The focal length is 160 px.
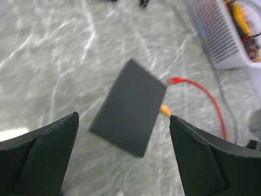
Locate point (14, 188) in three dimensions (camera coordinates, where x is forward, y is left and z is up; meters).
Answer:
(0.072, 0.052, -0.041)

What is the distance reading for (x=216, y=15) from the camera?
17.57 inches

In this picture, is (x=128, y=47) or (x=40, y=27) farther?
(x=128, y=47)

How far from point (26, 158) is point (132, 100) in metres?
0.22

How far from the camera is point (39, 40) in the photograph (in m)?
0.26

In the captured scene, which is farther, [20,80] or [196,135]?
[20,80]

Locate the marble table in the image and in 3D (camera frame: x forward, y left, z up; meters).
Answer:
(49, 61), at (0.256, 0.131, 0.061)

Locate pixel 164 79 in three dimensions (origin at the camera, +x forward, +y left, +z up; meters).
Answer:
(0.380, -0.083, 0.047)

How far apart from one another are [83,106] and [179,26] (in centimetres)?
39.1

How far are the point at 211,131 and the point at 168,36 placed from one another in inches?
11.00

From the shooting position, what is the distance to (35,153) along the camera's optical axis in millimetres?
83

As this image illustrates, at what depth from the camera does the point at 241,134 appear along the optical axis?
0.48 metres

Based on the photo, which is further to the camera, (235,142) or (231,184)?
(235,142)

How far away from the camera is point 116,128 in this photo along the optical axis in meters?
0.25

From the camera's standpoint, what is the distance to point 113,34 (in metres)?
0.34

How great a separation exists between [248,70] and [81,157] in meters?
0.72

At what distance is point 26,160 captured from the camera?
0.08m

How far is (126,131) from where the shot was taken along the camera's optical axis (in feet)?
0.86
